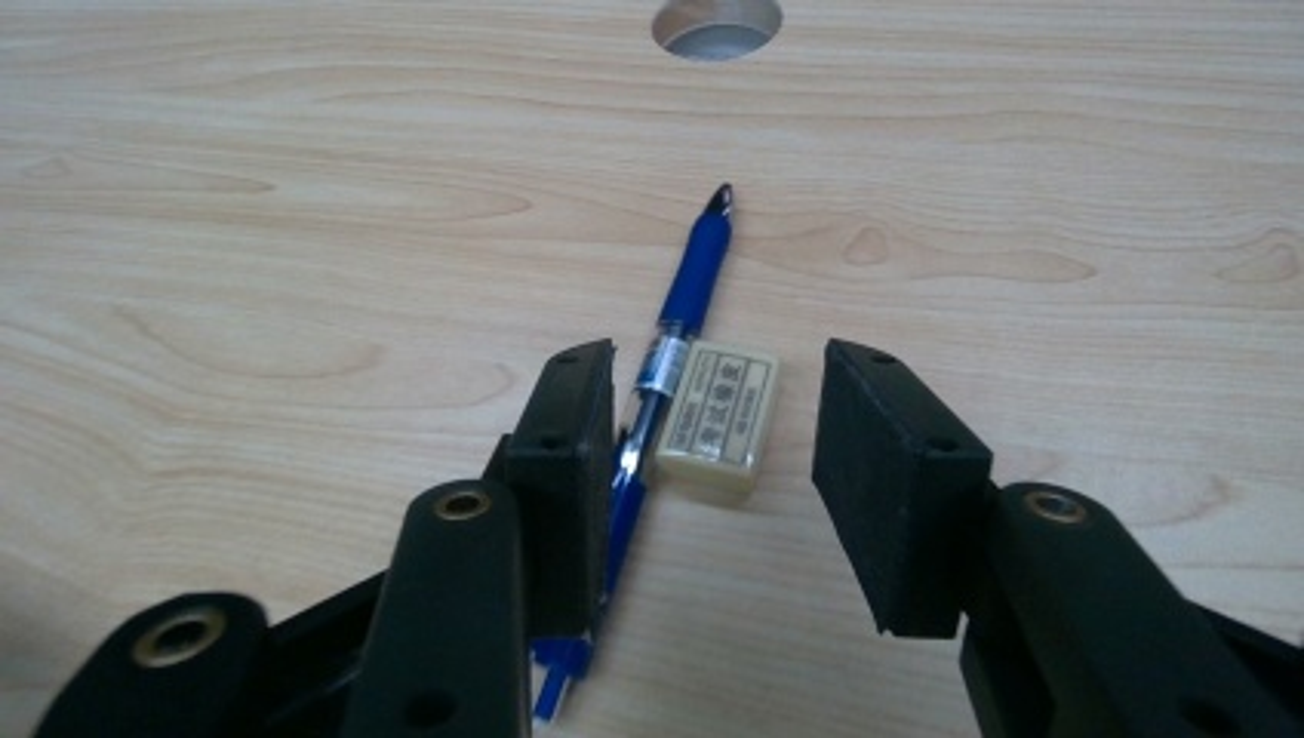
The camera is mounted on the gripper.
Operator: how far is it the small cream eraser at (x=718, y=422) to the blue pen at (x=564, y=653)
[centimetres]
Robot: ~6 cm
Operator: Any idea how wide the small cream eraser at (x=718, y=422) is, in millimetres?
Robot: That'd be about 22 mm.
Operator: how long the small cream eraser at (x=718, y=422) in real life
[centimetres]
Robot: It's 3 cm long.
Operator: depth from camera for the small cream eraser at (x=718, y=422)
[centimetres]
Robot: About 15 cm.
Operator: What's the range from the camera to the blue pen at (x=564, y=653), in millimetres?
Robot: Estimated at 135 mm.
